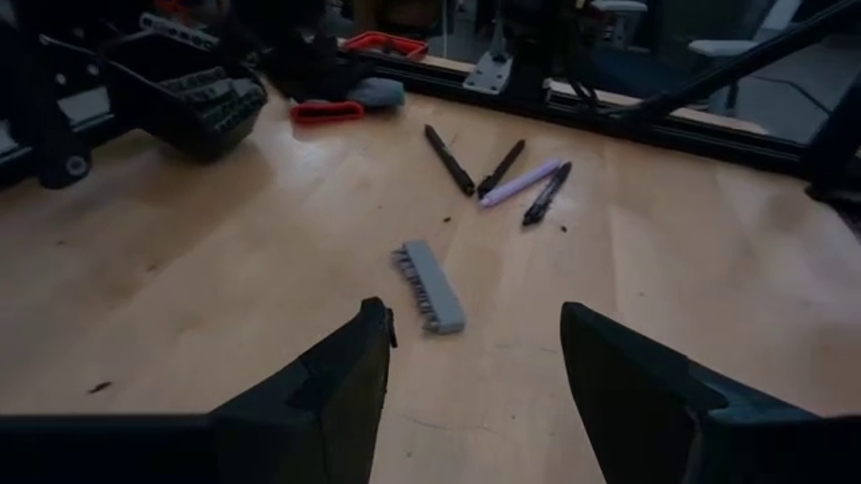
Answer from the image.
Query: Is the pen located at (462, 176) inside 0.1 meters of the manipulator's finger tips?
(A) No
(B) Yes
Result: (A) No
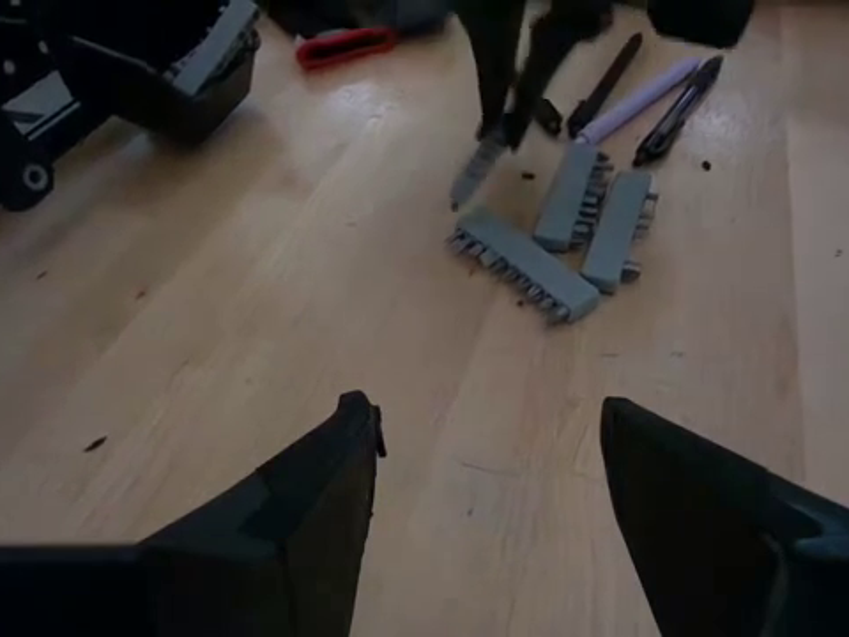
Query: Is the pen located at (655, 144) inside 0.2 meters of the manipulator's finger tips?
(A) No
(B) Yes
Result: (A) No
